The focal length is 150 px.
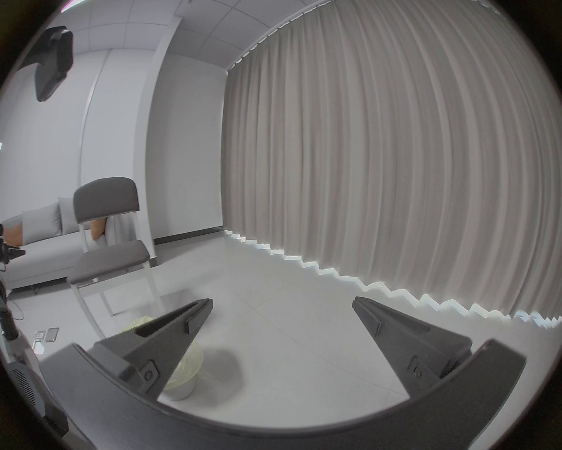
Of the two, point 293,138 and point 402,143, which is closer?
point 402,143

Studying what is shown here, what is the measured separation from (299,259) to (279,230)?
36.9 cm

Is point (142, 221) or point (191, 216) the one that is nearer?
point (142, 221)

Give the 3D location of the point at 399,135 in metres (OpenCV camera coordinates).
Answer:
(0.736, -0.560, 0.707)

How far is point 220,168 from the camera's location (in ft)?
7.472

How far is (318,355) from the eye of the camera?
0.532 metres

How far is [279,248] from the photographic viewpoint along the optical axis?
1672mm

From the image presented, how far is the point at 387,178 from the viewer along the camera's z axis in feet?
2.702

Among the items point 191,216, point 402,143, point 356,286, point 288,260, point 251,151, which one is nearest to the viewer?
point 402,143

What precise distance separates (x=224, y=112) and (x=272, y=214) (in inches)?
78.34

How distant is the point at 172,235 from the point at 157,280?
3.577 ft

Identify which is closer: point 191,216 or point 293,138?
point 293,138

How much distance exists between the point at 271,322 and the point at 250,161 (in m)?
1.679

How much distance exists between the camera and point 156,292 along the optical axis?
0.529 meters

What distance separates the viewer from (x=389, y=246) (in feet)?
2.920

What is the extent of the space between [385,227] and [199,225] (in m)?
2.341

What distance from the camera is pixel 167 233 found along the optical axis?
184.2 cm

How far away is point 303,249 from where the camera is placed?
1395 mm

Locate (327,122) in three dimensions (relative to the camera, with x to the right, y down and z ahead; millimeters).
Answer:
(355, -790, 1002)

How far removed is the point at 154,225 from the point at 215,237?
0.890 m

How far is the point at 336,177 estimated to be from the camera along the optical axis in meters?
1.088

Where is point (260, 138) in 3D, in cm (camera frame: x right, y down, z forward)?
(-23.3, -98.4, 157.2)

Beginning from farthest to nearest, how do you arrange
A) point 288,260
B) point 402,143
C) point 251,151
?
point 251,151 > point 288,260 > point 402,143
